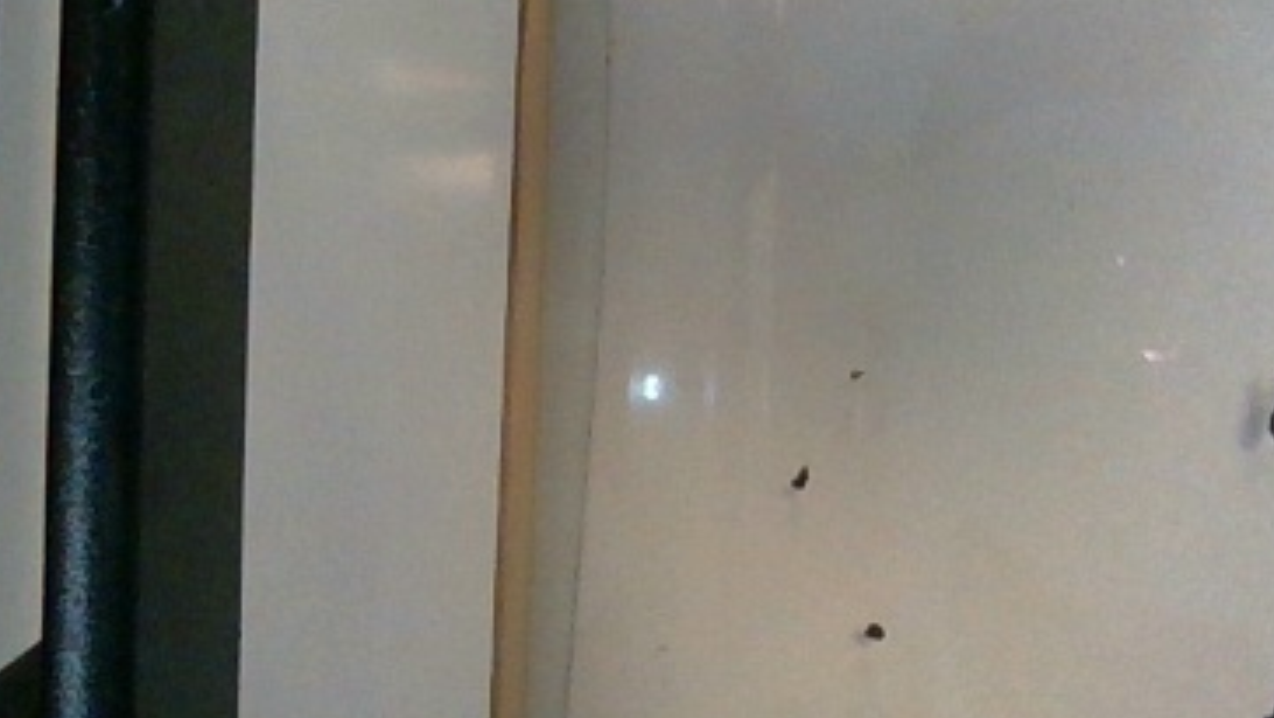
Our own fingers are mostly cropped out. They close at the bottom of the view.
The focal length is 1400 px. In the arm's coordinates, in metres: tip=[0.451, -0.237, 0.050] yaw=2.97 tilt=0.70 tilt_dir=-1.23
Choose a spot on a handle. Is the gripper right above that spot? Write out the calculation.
Handle: at (127, 239)
Where the gripper would land: (927, 589)
Offset right in the picture ≈ -0.024 m
Offset up in the picture ≈ 0.029 m
Picture right, in the arm's axes = (cos(yaw), sin(yaw)) = (cos(2.97), sin(2.97)) = (-0.985, 0.171)
Picture up, in the arm's axes = (-sin(yaw), cos(yaw)) = (-0.171, -0.985)
Move = offset right * picture right + offset up * picture up = -0.024 * (-0.985, 0.171) + 0.029 * (-0.171, -0.985) = (0.019, -0.033) m
New position = tip + move = (0.451, -0.237) + (0.019, -0.033) = (0.470, -0.270) m
Length of the move = sqrt(0.019^2 + (-0.033)^2) = 0.038 m
Lined up (within 0.02 m)? 0.038 >= 0.02, so no
